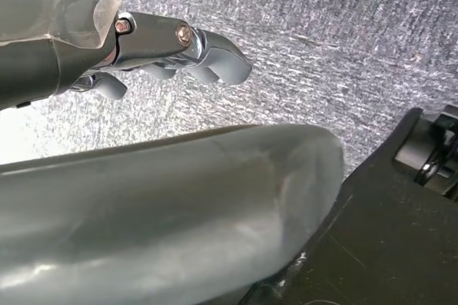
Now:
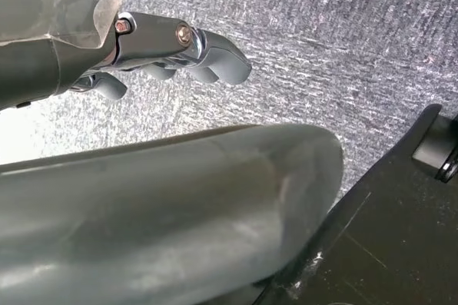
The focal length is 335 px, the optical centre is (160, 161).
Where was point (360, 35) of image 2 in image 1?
[350, 33]
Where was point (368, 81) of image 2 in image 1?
[357, 79]
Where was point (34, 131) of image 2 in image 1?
[25, 125]
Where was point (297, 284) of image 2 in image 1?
[282, 283]
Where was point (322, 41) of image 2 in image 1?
[313, 38]
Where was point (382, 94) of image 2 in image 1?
[370, 92]
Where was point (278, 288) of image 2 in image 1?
[264, 286]
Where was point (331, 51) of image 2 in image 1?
[322, 49]
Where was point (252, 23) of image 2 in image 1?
[244, 19]
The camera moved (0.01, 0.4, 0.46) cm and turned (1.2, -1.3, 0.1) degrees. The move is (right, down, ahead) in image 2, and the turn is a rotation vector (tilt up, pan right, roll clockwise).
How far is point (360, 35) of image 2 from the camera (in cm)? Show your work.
Same point in image 1: (350, 33)
Lens distortion: small
With the camera's turn undone = (350, 33) rotated by (-1.2, 1.3, -0.1) degrees = (358, 39)
Shift in y = 39 − 35 = 4 px, too small to triangulate
Depth ≈ 52.9 cm
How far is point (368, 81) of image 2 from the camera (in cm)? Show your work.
Same point in image 1: (357, 79)
Lens distortion: small
With the camera's turn undone = (357, 79) rotated by (-1.2, 1.3, -0.1) degrees = (366, 85)
Shift in y = 85 − 81 = 4 px, too small to triangulate
Depth ≈ 53.1 cm
